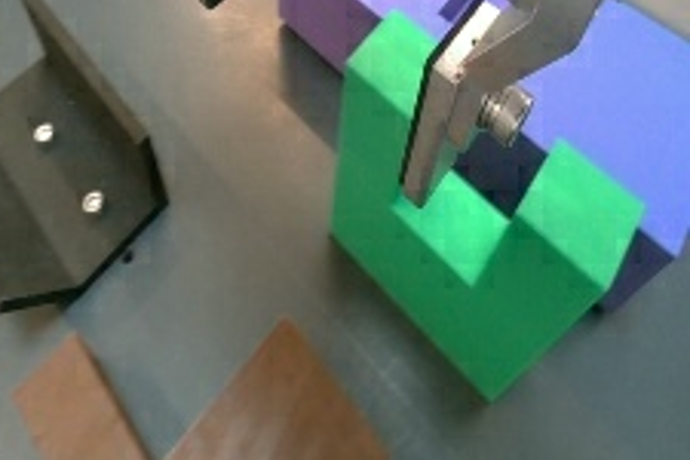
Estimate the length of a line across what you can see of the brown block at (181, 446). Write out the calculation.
Real size ≈ 12.9 cm
Edge pixels: (44, 455), (375, 435)
Size in the image = √((375 - 44)² + (455 - 435)²) = 332 px
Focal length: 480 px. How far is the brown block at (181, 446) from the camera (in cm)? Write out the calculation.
Depth = focal length × real size / size in the image = 480 × 12.9 / 332 = 18.7 cm
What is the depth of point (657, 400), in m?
0.222
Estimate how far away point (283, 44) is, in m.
0.317
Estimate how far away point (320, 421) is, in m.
0.190
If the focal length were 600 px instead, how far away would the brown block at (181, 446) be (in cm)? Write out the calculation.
Depth = focal length × real size / size in the image = 600 × 12.9 / 332 = 23.3 cm
